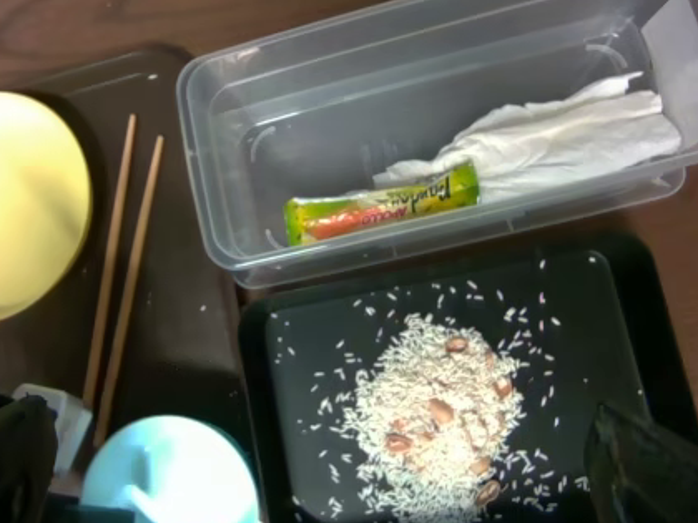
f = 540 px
**Question:** I want to know the distance between the gripper fingertips and the black tray seen at (610, 344). Use centimeters.
**Answer:** Estimated at 33.5 cm.

**Question:** Say whether the white napkin seen at (540, 145) is left of the gripper. True or false?
**Answer:** False.

**Question:** How much reach is still needed along the approach axis to get level with the green-and-orange wrapper seen at (319, 218) (centimeters)?
**Answer:** Around 27.5 cm to go.

